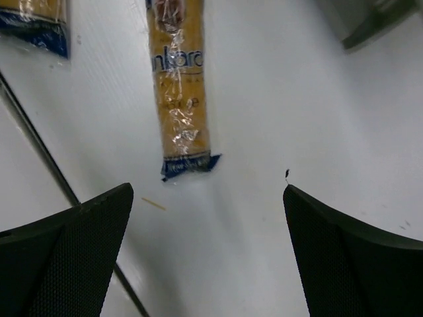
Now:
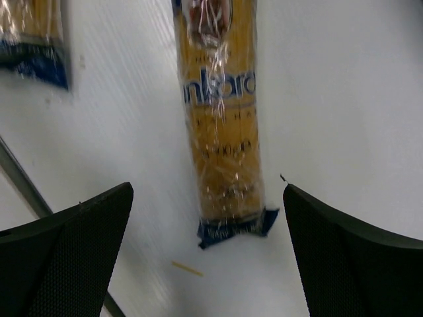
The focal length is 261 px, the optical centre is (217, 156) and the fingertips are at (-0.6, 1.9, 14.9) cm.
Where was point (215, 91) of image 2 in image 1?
[173, 62]
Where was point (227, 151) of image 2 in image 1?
[181, 105]
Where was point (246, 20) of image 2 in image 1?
[196, 15]
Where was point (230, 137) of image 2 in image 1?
[184, 96]
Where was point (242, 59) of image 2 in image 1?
[192, 41]
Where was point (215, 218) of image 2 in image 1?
[173, 155]
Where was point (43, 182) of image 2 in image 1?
[45, 130]
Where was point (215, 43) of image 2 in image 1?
[173, 29]
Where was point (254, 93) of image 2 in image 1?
[201, 66]
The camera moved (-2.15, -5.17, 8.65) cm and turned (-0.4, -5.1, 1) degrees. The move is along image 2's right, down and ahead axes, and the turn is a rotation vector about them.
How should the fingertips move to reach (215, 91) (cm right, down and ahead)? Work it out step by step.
Same point in image 1: (173, 62)
Lens distortion: small
Corrected for the turn = (173, 62) rotated by (0.4, 5.1, -1) degrees = (195, 62)
Disparity in y = 62 - 91 = -29 px
Pixels from centre = 62 - 156 = -94 px
Depth = (focal length × move down - pixels from centre × move ahead) / disparity = (261 × (-5.17) - (-94) × 8.65) / (-29) = (-1349.37 - (-813.1)) / (-29) = -536.27 / (-29) = 18.5 cm
Right of the camera = (x - centre x) × depth / focal length = (215 - 217) × 18.5 / 261 = -0.1 cm
Down from the camera = (y - centre y) × depth / focal length = (91 - 156) × 18.5 / 261 = -4.6 cm
From the fingertips = (right, down, depth) - fingertips = (-0.1, -4.6, 18.5) - (-0.6, 1.9, 14.9) = (0.5, -6.5, 3.6) cm
Between the fingers? no
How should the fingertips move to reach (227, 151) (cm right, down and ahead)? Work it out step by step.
Same point in image 1: (181, 105)
Lens distortion: small
Corrected for the turn = (181, 105) rotated by (0.4, 5.1, -1) degrees = (204, 104)
Disparity in y = 104 - 151 = -47 px
Pixels from centre = 104 - 156 = -52 px
Depth = (focal length × move down - pixels from centre × move ahead) / disparity = (261 × (-5.17) - (-52) × 8.65) / (-47) = (-1349.37 - (-449.8)) / (-47) = -899.57 / (-47) = 19.1 cm
Right of the camera = (x - centre x) × depth / focal length = (227 - 217) × 19.1 / 261 = 0.7 cm
Down from the camera = (y - centre y) × depth / focal length = (151 - 156) × 19.1 / 261 = -0.4 cm
From the fingertips = (right, down, depth) - fingertips = (0.7, -0.4, 19.1) - (-0.6, 1.9, 14.9) = (1.3, -2.3, 4.2) cm
Between the fingers? no
